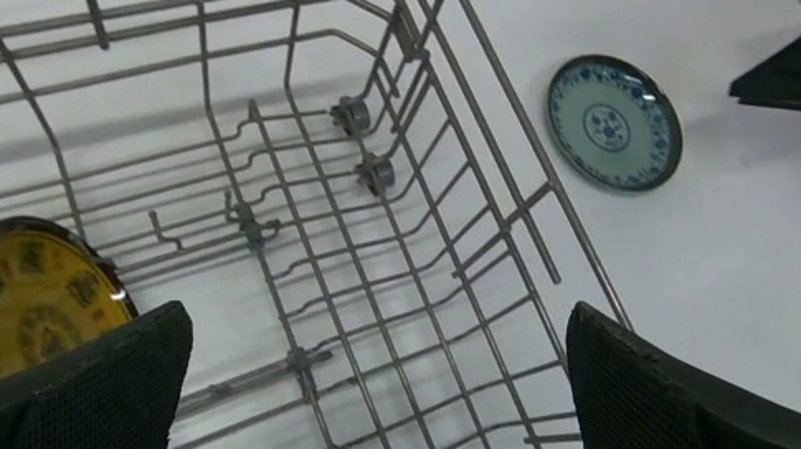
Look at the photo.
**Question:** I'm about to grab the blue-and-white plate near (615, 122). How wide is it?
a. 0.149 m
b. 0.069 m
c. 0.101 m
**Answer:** a. 0.149 m

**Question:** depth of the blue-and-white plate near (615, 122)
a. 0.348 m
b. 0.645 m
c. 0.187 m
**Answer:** b. 0.645 m

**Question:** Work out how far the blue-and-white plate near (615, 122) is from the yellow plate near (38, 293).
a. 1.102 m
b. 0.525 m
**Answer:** b. 0.525 m

